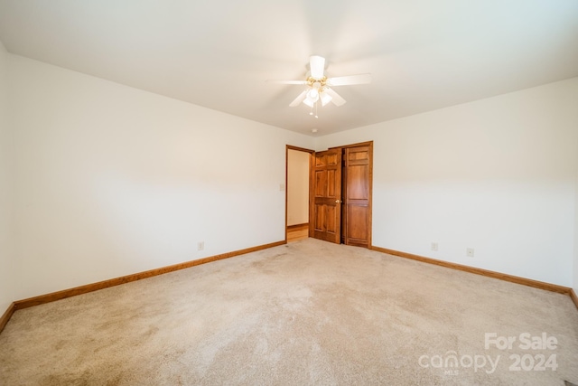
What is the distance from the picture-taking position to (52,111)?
2242 mm

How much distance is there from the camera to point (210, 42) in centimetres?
186

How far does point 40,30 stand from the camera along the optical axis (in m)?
1.74

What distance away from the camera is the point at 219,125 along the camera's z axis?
11.7ft

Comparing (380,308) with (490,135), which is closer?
(380,308)

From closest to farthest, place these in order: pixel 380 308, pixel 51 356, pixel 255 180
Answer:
pixel 51 356 → pixel 380 308 → pixel 255 180

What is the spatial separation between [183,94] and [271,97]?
4.09 feet

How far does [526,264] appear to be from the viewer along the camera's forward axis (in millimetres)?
2695

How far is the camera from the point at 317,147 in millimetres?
5289

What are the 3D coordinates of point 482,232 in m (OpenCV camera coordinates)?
(2.84, 0.58, 3.01)

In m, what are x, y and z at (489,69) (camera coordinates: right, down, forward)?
(2.17, -1.34, 2.23)

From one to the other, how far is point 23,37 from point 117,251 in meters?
2.27

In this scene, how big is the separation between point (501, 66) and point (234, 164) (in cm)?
374

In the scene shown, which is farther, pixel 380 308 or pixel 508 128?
pixel 508 128

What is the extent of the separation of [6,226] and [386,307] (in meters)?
3.78

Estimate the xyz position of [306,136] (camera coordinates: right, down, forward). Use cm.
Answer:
(44, -139, 510)

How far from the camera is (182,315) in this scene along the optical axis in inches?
78.9

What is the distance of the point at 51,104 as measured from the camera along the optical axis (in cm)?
224

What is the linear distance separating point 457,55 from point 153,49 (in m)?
2.94

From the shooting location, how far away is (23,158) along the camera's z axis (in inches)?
83.0

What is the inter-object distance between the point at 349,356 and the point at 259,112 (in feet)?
11.4

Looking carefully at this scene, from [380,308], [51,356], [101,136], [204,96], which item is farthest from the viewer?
[204,96]

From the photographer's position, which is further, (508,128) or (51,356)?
(508,128)
